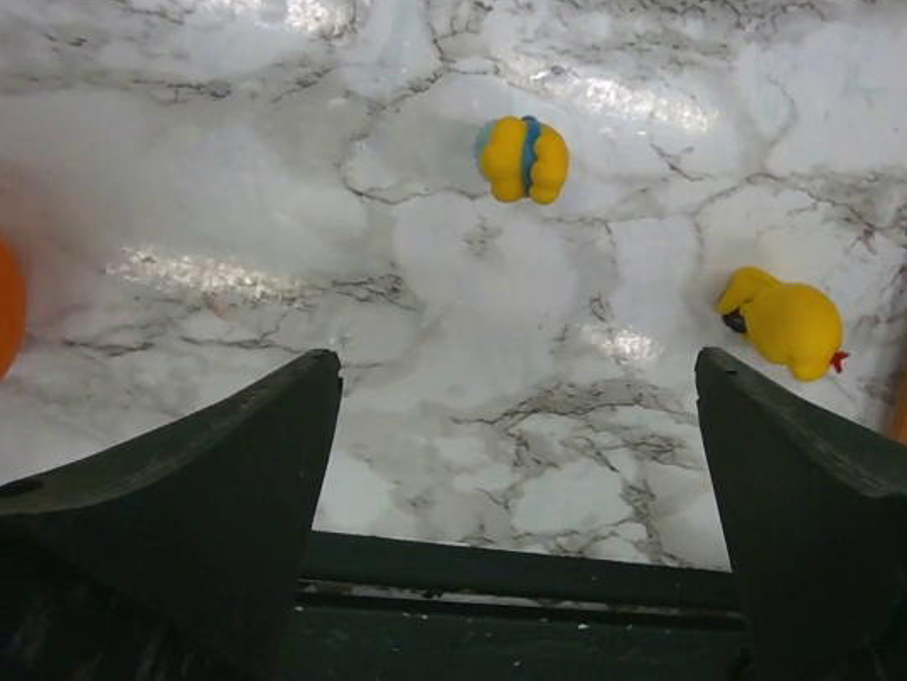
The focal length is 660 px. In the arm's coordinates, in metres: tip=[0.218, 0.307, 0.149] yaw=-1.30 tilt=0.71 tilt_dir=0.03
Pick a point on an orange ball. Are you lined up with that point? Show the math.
Orange ball: at (10, 277)
Spot straight below the gripper: (465, 271)
Error right in the image ≈ -0.148 m
Error up in the image ≈ 0.010 m
Image right, in the arm's axes = (cos(yaw), sin(yaw)) = (cos(-1.30), sin(-1.30)) = (0.267, -0.964)
Image up, in the arm's axes = (-sin(yaw), cos(yaw)) = (0.964, 0.267)
Move = error right × image right + error up × image up = -0.148 × (0.267, -0.964) + 0.010 × (0.964, 0.267) = (-0.030, 0.145) m
Goal = tip + move = (0.218, 0.307) + (-0.030, 0.145) = (0.188, 0.452) m
Length of the move = √((-0.030)² + 0.145²) = 0.148 m
Lined up (within 0.02 m)? 0.148 ≥ 0.02, so no
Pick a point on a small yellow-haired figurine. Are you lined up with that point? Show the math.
Small yellow-haired figurine: at (521, 154)
Spot straight below the gripper: (465, 271)
Error right in the image ≈ 0.016 m
Error up in the image ≈ 0.046 m
Image right, in the arm's axes = (cos(yaw), sin(yaw)) = (cos(-1.30), sin(-1.30)) = (0.267, -0.964)
Image up, in the arm's axes = (-sin(yaw), cos(yaw)) = (0.964, 0.267)
Move = error right × image right + error up × image up = 0.016 × (0.267, -0.964) + 0.046 × (0.964, 0.267) = (0.049, -0.003) m
Goal = tip + move = (0.218, 0.307) + (0.049, -0.003) = (0.267, 0.304) m
Length of the move = √(0.049² + (-0.003)²) = 0.049 m
Lined up (within 0.02 m)? 0.049 ≥ 0.02, so no
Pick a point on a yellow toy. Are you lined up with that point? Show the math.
Yellow toy: at (791, 322)
Spot straight below the gripper: (465, 271)
Error right in the image ≈ 0.125 m
Error up in the image ≈ -0.019 m
Image right, in the arm's axes = (cos(yaw), sin(yaw)) = (cos(-1.30), sin(-1.30)) = (0.267, -0.964)
Image up, in the arm's axes = (-sin(yaw), cos(yaw)) = (0.964, 0.267)
Move = error right × image right + error up × image up = 0.125 × (0.267, -0.964) + (-0.019) × (0.964, 0.267) = (0.015, -0.126) m
Goal = tip + move = (0.218, 0.307) + (0.015, -0.126) = (0.233, 0.181) m
Length of the move = √(0.015² + (-0.126)²) = 0.127 m
Lined up (within 0.02 m)? 0.127 ≥ 0.02, so no
